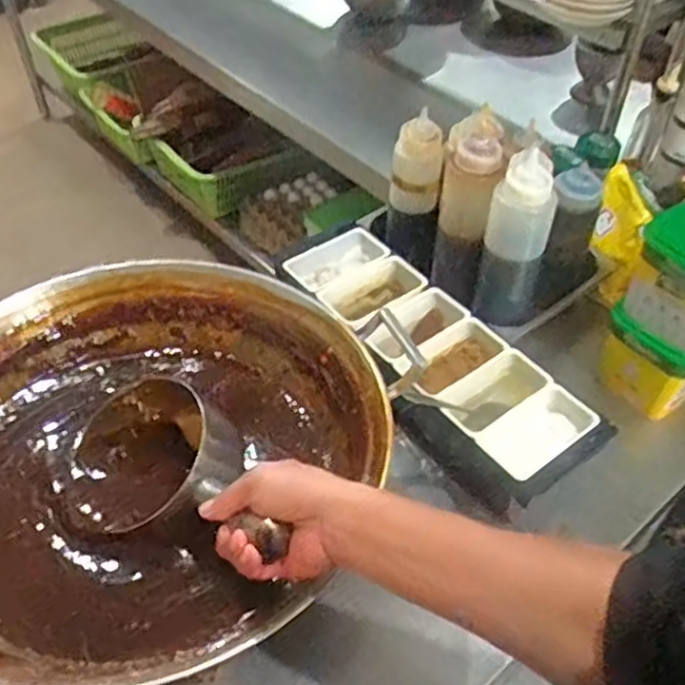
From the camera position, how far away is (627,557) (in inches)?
16.82

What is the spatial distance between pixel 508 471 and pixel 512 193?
13.04 inches

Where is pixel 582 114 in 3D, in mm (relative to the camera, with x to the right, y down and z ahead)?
(517, -489, 1545)

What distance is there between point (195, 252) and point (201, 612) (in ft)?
5.94

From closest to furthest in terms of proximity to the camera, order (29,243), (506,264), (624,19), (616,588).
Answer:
(616,588) → (506,264) → (624,19) → (29,243)

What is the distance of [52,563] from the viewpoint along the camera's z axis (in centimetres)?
67.3

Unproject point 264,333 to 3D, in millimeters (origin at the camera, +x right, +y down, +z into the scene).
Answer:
(-91, -10, 862)

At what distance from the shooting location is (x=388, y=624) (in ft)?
2.32

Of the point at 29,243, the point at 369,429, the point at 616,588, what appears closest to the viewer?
the point at 616,588

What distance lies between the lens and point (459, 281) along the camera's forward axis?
1.02m

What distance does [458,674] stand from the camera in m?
0.68

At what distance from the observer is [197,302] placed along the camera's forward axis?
86.7 centimetres

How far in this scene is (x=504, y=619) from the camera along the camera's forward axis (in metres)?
0.45

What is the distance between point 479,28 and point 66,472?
1858 millimetres

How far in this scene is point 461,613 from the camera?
47.3 cm

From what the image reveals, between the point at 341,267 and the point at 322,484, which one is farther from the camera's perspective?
the point at 341,267

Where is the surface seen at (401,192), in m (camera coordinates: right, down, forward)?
(0.084, -0.212, 1.031)

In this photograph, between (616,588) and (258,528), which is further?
(258,528)

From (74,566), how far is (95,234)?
1.93 m

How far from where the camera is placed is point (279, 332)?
2.791 ft

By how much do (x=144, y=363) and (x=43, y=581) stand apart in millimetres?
288

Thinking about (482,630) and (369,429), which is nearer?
(482,630)

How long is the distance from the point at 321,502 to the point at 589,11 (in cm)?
89.8
